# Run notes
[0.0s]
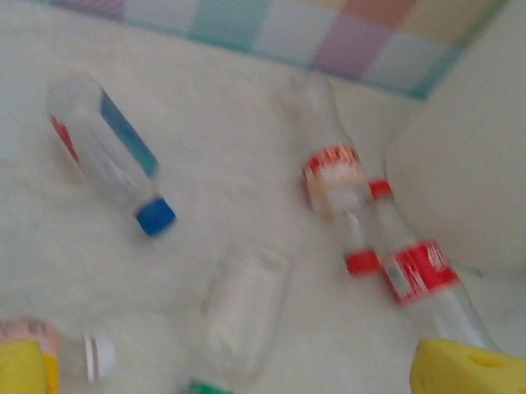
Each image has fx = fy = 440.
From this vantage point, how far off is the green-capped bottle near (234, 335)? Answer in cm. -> 32.7cm
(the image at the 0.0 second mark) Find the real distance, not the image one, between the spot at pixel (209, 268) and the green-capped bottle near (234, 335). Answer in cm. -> 9.0cm
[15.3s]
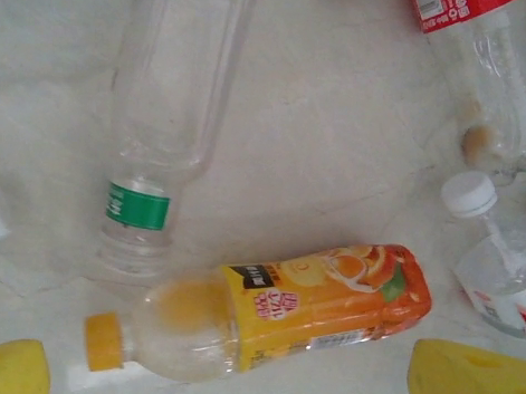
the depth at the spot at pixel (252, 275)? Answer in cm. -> 25.1cm
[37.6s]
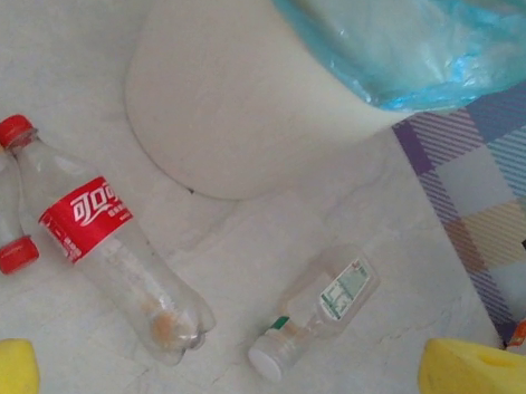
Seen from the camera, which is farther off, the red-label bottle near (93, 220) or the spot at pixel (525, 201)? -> the spot at pixel (525, 201)
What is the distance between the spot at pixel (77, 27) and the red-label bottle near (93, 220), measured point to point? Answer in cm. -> 24.4cm
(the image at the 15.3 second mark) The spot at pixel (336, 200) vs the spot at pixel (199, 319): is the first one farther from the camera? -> yes
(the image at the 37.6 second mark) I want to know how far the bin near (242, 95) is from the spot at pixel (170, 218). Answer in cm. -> 17.4cm
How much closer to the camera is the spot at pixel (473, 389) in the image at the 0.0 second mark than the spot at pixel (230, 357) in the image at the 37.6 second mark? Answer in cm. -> 34.2cm
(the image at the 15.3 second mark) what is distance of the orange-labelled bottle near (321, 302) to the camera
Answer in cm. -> 25.2cm
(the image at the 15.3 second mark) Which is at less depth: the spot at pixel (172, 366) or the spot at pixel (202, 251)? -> the spot at pixel (172, 366)
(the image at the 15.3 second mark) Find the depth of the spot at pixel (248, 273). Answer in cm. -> 25.1cm
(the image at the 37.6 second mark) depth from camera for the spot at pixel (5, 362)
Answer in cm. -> 7.7cm
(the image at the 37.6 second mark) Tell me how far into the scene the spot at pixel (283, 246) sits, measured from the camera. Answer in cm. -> 49.7cm
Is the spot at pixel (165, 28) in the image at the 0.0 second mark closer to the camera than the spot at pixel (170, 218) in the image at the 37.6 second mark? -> no
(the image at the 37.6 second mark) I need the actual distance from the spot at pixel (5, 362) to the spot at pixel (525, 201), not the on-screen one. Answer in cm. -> 70.6cm
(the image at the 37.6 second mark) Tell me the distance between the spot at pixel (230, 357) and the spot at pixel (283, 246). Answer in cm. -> 13.6cm
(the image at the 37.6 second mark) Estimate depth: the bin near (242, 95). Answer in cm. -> 30.9cm
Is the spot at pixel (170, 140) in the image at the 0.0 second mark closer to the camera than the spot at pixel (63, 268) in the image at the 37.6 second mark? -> no
